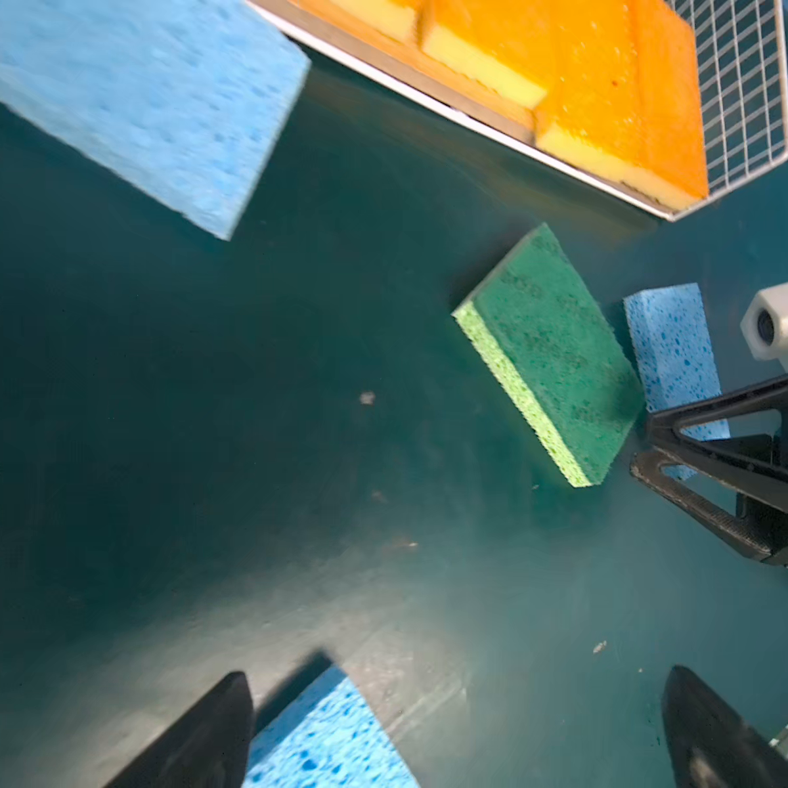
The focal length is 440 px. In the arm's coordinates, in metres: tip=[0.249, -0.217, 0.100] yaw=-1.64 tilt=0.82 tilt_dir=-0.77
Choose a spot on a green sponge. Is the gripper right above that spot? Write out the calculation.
Green sponge: at (533, 324)
Spot straight below the gripper: (325, 587)
Offset right in the image ~ 0.091 m
Offset up in the image ~ 0.109 m
Image right, in the arm's axes = (cos(yaw), sin(yaw)) = (cos(-1.64), sin(-1.64)) = (-0.069, -0.998)
Image up, in the arm's axes = (-sin(yaw), cos(yaw)) = (0.998, -0.069)
Move = offset right * image right + offset up * image up = 0.091 * (-0.069, -0.998) + 0.109 * (0.998, -0.069) = (0.103, -0.098) m
New position = tip + move = (0.249, -0.217) + (0.103, -0.098) = (0.352, -0.315) m
Length of the move = sqrt(0.103**2 + (-0.098)**2) = 0.142 m
Lined up (within 0.02 m)? 0.142 >= 0.02, so no
